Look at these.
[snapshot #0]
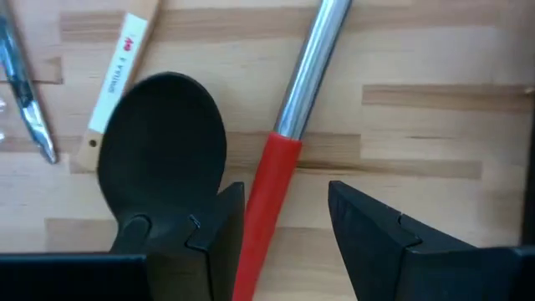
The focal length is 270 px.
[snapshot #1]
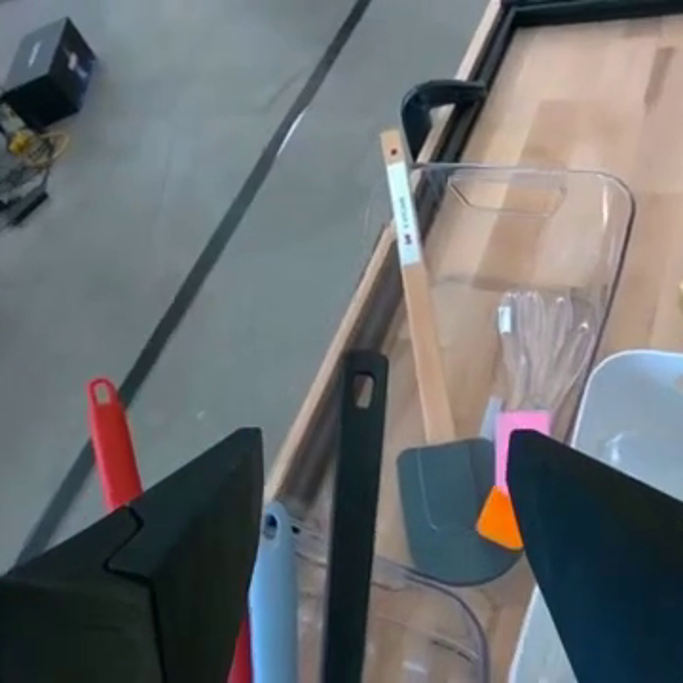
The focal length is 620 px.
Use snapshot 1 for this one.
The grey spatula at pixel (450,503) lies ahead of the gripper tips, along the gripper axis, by 21 cm.
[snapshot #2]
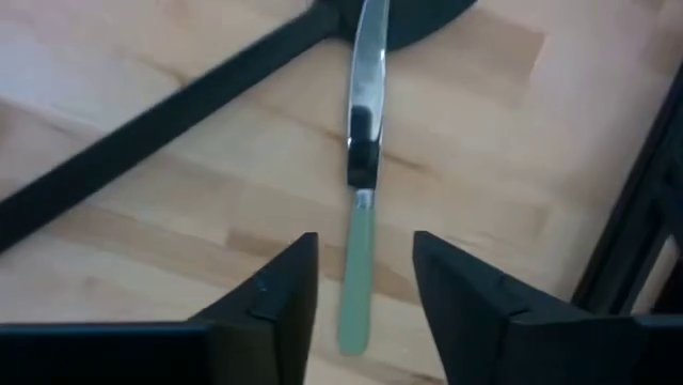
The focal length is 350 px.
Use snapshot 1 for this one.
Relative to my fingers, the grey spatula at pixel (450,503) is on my right.
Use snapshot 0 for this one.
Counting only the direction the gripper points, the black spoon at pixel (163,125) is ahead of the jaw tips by 4 cm.
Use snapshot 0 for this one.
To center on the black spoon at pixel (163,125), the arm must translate left.
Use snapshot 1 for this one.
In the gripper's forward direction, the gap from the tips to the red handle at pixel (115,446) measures 21 cm.
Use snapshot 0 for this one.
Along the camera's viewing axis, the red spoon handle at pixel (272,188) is 15 cm out.
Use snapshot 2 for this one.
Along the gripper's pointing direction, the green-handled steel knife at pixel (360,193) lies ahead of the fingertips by 9 cm.
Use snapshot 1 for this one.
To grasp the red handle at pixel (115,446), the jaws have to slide left.
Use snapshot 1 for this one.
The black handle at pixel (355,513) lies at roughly 28 cm from the camera.
